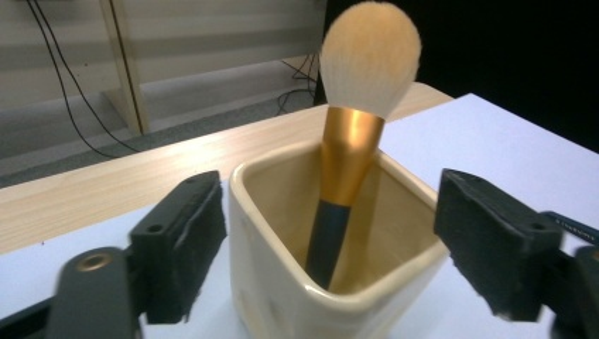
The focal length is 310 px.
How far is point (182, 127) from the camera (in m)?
1.463
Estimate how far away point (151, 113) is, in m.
1.467
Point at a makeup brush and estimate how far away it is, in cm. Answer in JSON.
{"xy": [370, 45], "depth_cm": 13.1}
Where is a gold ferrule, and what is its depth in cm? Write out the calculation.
Location: (355, 126)
Endpoints: (338, 203), (357, 110)
Size in the image = sqrt((357 - 338)^2 + (203 - 110)^2) = 95 px
Real size ≈ 4.4 cm
Depth = focal length * real size / size in the image = 310 * 4.4 / 95 = 14.4 cm
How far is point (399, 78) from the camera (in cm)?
13.5
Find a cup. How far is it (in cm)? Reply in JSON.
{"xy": [393, 252], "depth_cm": 16.6}
